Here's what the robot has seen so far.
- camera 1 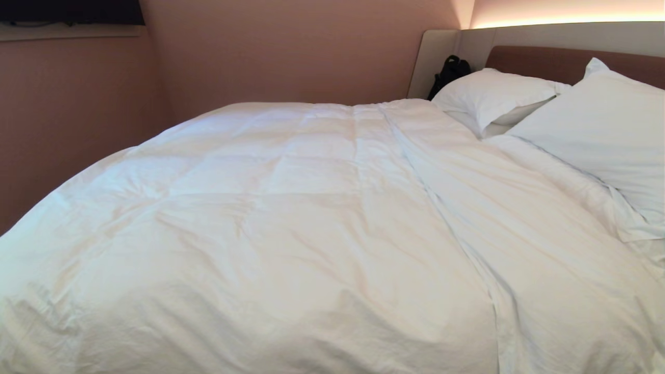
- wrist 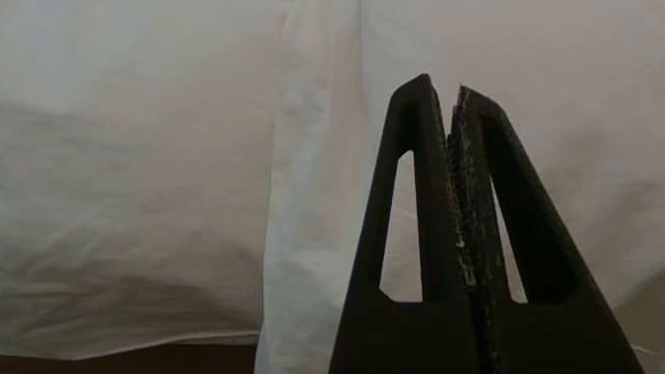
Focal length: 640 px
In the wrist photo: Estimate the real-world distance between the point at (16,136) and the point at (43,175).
In the real scene, the point at (16,136) and the point at (43,175) are separated by 0.027m, point to point.
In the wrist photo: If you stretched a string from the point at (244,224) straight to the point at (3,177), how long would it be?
The Euclidean distance from the point at (244,224) to the point at (3,177) measures 0.138m.
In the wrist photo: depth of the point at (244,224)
From the look of it, the point at (244,224) is 0.368m from the camera.
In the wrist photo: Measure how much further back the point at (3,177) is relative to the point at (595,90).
From the viewpoint, the point at (3,177) is farther than the point at (595,90) by approximately 0.076m.
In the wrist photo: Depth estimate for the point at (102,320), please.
Relative to the camera, the point at (102,320) sits at a depth of 0.436m.
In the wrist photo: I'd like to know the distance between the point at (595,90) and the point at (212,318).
Between the point at (595,90) and the point at (212,318), the distance is 0.270m.
